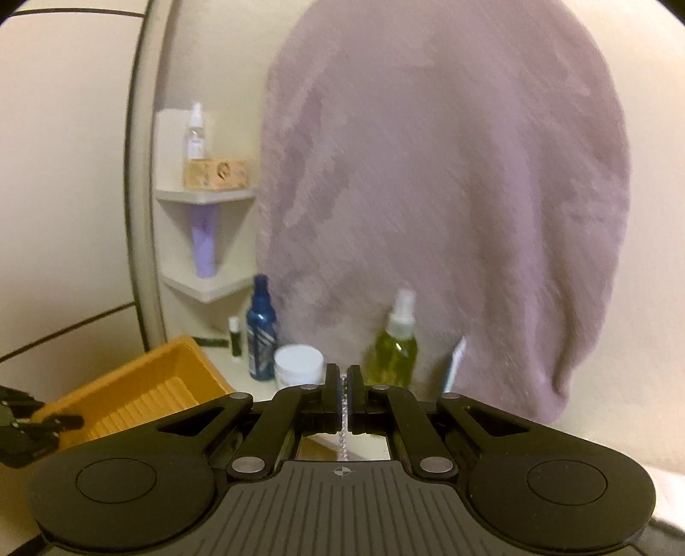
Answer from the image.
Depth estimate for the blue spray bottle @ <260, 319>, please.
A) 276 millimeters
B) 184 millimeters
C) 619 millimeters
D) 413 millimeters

D)

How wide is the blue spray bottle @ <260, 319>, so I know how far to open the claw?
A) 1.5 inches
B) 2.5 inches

A)

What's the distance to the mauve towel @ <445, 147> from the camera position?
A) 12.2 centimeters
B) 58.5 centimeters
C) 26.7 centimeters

C)

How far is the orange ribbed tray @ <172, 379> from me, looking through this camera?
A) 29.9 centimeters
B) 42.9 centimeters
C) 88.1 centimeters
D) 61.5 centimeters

B)

